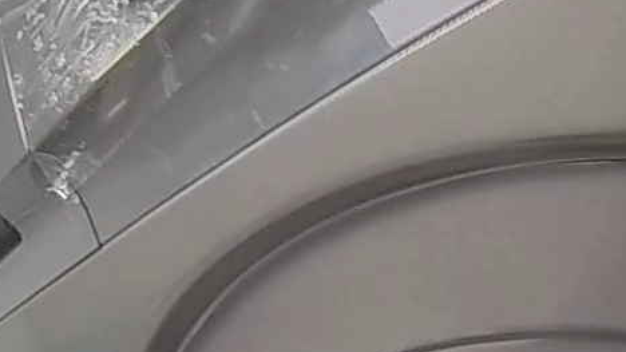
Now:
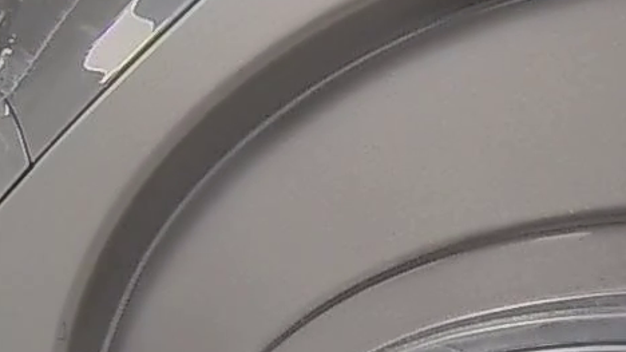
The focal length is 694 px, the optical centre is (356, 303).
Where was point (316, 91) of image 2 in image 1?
[344, 222]
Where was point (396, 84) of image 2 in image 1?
[407, 225]
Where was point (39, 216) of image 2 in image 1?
[106, 285]
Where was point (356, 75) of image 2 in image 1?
[376, 215]
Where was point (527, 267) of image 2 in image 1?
out of view
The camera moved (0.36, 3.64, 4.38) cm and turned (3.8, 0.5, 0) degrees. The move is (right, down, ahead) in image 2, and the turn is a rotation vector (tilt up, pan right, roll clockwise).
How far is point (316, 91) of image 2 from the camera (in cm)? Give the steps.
In image 1: (344, 222)
Lens distortion: small
Corrected for the turn = (344, 222) rotated by (-3.8, -0.5, 0) degrees = (338, 268)
Disparity in y = 268 - 91 = 177 px
Pixels from centre = 268 - 303 = -35 px
Depth = (focal length * move down - pixels from centre * move ahead) / disparity = (694 * 3.64 - (-35) * 4.38) / 177 = (2526.16 - (-153.3)) / 177 = 2679.46 / 177 = 15.1 cm
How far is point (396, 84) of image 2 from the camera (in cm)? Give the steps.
In image 1: (407, 225)
Lens distortion: small
Corrected for the turn = (407, 225) rotated by (-3.8, -0.5, 0) degrees = (401, 271)
Disparity in y = 271 - 84 = 187 px
Pixels from centre = 271 - 303 = -32 px
Depth = (focal length * move down - pixels from centre * move ahead) / disparity = (694 * 3.64 - (-32) * 4.38) / 187 = (2526.16 - (-140.16)) / 187 = 2666.32 / 187 = 14.3 cm
